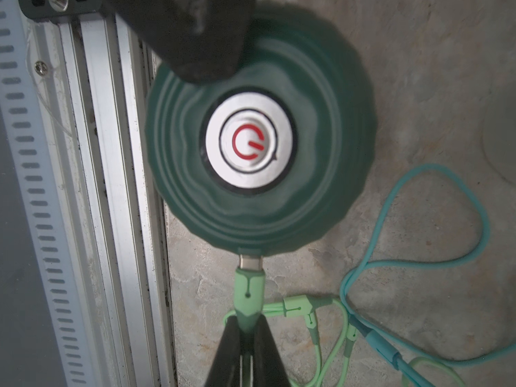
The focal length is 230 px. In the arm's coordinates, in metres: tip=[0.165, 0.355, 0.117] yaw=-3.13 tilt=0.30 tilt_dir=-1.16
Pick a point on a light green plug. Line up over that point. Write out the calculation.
Light green plug: at (248, 289)
Where the gripper would land: (260, 234)
Offset right in the image: about 0.001 m
Offset up in the image: about 0.022 m (measured in the arm's xy plane; from this camera angle, the point appears below the landing spot)
Image right, in the arm's axes = (cos(yaw), sin(yaw)) = (cos(-3.13), sin(-3.13)) = (-1.000, -0.012)
Image up, in the arm's axes = (-sin(yaw), cos(yaw)) = (0.012, -1.000)
Move = offset right * image right + offset up * image up = 0.001 * (-1.000, -0.012) + 0.022 * (0.012, -1.000) = (-0.001, -0.022) m
Goal = tip + move = (0.165, 0.355) + (-0.001, -0.022) = (0.164, 0.333) m
Distance to move = sqrt((-0.001)^2 + (-0.022)^2) = 0.022 m
Lined up before the move (within 0.02 m)? 0.022 >= 0.02, so no
